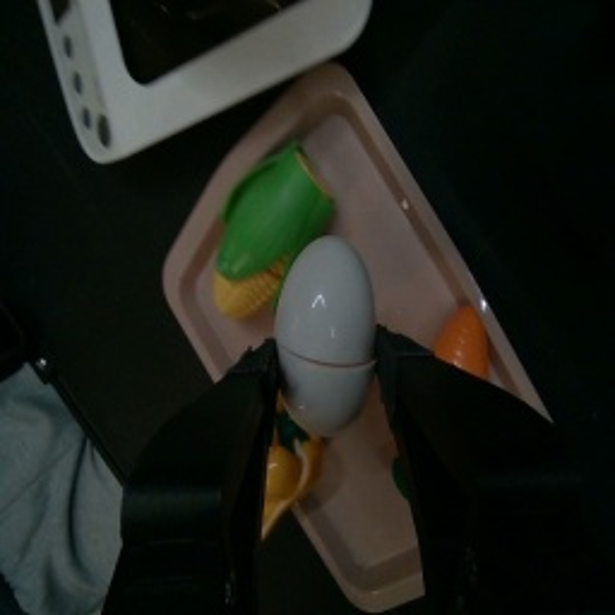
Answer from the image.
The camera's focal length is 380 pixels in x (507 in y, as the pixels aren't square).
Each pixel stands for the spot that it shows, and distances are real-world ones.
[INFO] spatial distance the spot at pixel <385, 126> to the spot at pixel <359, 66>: 28mm
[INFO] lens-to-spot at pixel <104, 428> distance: 303mm
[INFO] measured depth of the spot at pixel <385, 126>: 199mm
